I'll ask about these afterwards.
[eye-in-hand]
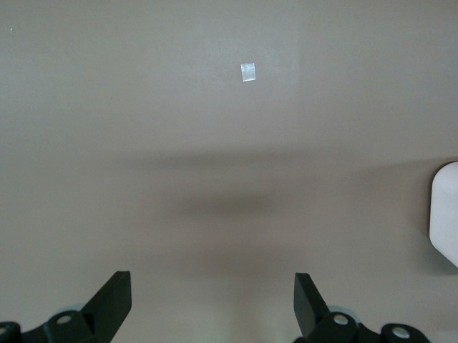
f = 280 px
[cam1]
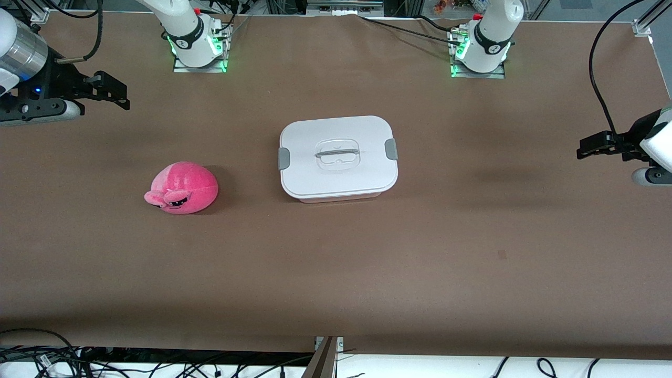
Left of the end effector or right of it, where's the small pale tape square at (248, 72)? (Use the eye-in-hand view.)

right

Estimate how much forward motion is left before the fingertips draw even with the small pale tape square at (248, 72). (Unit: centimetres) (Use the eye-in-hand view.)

37 cm

